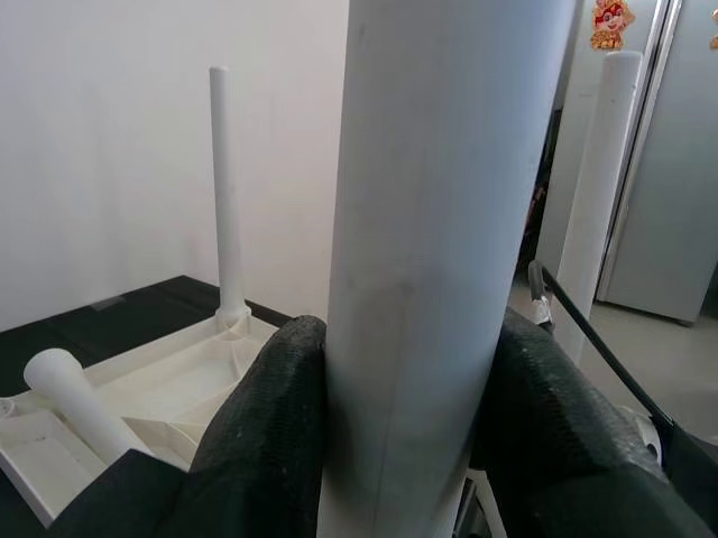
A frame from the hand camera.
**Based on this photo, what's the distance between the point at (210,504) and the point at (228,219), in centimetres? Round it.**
Looks like 57 centimeters.

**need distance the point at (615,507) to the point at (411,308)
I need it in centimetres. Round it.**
Approximately 4 centimeters.

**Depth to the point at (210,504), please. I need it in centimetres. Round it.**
About 6 centimeters.

